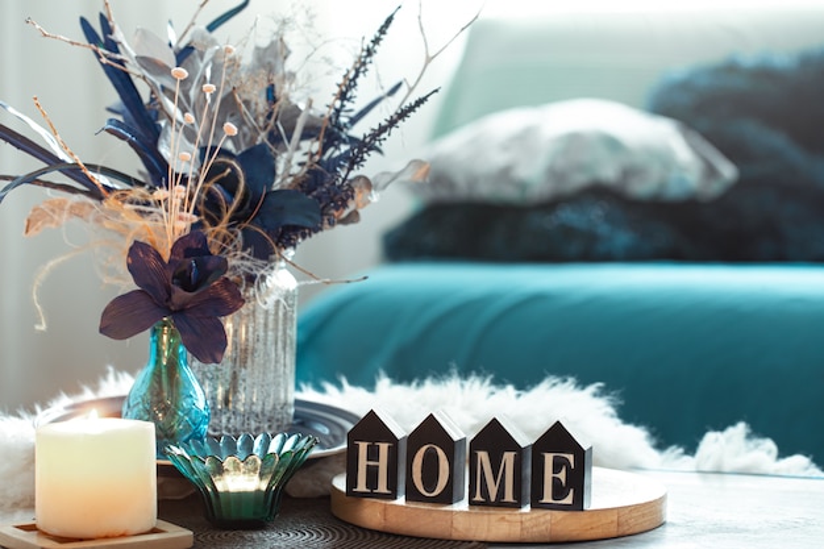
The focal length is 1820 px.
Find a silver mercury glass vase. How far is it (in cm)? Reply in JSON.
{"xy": [256, 361], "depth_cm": 157.9}
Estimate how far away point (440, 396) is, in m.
1.717
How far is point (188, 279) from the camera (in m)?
1.435
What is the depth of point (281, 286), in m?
1.570
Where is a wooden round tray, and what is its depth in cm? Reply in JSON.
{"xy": [516, 525], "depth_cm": 133.6}
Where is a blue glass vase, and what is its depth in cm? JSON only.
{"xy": [167, 391], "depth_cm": 146.4}
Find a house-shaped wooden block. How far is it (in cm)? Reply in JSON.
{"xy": [375, 457], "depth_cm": 137.9}
